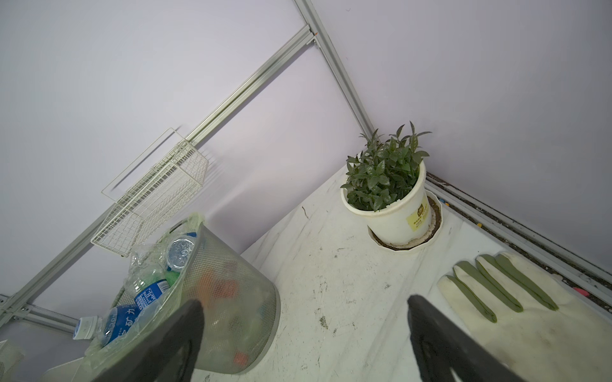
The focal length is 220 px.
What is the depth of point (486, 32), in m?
0.248
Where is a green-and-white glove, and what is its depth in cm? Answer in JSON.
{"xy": [538, 329], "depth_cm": 28.2}
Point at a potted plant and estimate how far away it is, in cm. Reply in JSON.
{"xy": [383, 188], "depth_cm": 37.7}
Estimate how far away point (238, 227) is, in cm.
77.9
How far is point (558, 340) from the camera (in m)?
0.268
